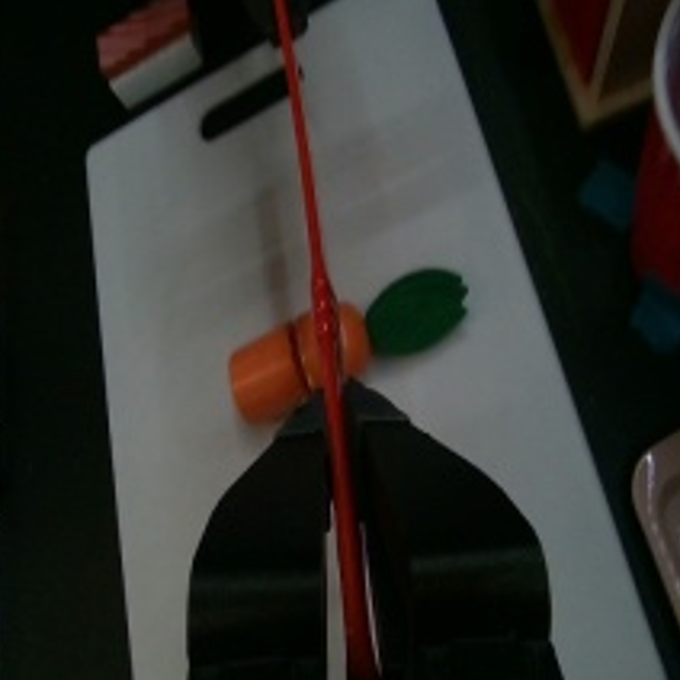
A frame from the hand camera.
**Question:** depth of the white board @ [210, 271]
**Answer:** 355 millimetres

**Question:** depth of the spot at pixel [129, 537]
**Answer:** 327 millimetres

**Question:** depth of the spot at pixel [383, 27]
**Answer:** 365 millimetres

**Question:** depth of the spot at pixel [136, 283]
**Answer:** 370 millimetres

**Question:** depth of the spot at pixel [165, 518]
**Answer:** 324 millimetres

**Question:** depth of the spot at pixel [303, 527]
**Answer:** 80 millimetres

